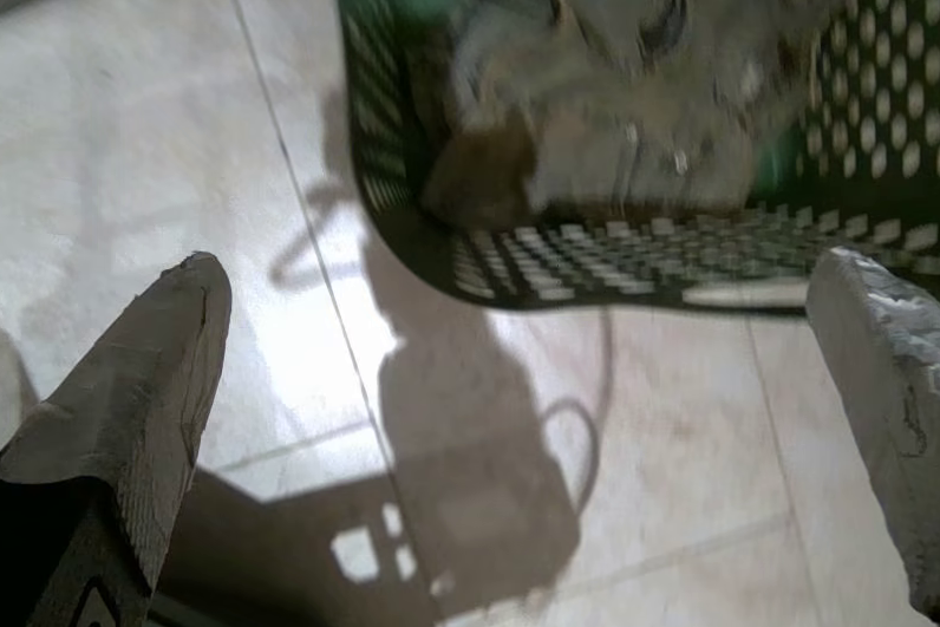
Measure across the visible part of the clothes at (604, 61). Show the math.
True span ≈ 27.1 cm
Edge pixels: (448, 67), (812, 54)
Span in the image = √((812 − 448)² + (67 − 54)²) = 364 px
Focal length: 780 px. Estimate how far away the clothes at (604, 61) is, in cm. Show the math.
Distance = focal length × true span / span in the image = 780 × 27.1 / 364 = 58.1 cm
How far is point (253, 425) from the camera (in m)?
0.631
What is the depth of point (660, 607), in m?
0.670
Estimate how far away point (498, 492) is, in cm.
65.3
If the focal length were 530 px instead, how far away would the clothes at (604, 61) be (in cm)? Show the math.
Distance = focal length × true span / span in the image = 530 × 27.1 / 364 = 39.5 cm
